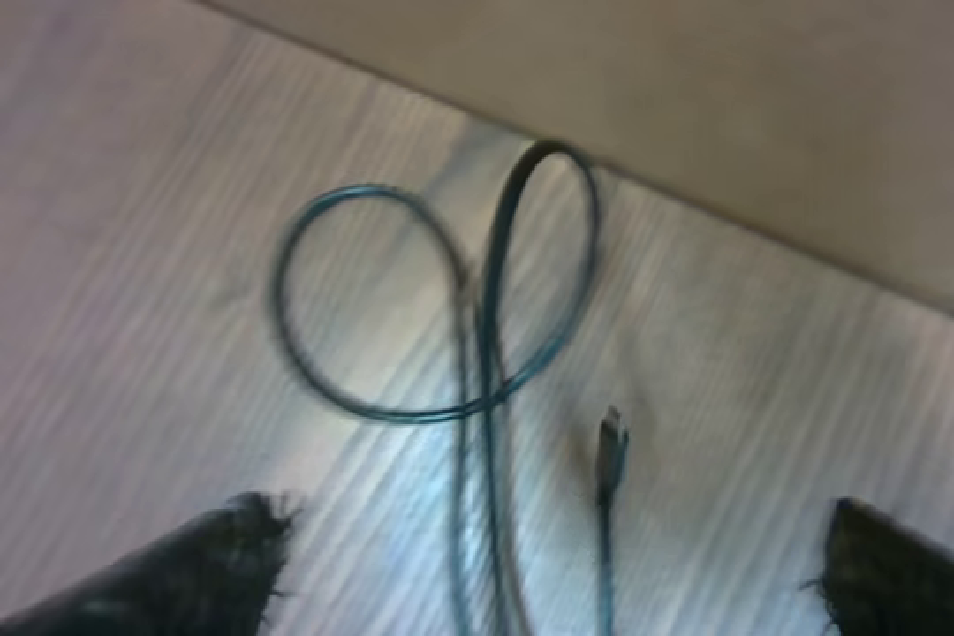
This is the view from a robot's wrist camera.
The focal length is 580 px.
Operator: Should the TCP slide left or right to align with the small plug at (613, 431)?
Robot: right
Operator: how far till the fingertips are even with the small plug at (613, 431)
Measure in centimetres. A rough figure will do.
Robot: 11
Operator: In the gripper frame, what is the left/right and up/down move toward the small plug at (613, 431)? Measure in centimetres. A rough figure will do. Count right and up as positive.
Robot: (2, -6)
